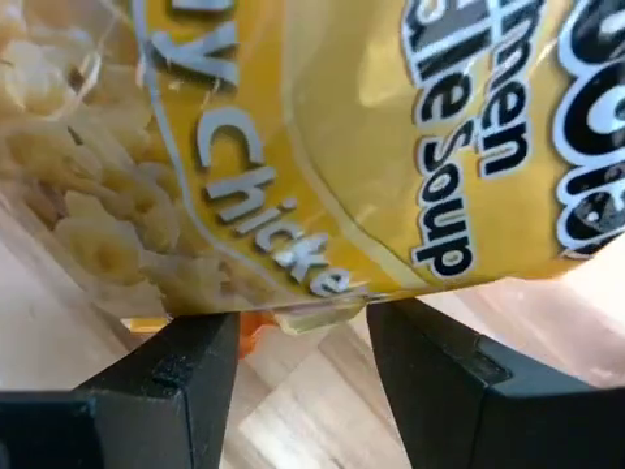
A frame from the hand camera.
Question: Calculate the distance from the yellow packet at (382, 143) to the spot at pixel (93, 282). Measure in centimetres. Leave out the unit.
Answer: 5.8

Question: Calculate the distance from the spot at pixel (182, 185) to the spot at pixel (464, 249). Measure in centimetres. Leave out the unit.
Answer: 4.3

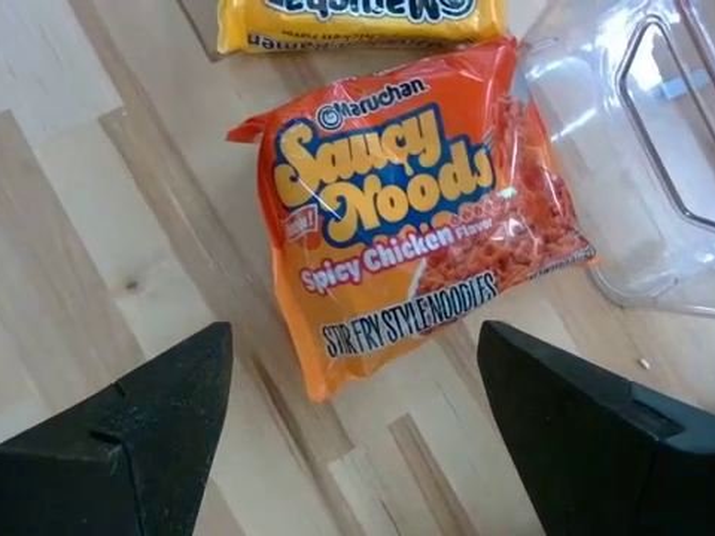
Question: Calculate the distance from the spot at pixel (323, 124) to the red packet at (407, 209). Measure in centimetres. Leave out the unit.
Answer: 4.7

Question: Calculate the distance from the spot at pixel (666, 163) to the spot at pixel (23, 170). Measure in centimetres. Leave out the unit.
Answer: 31.1

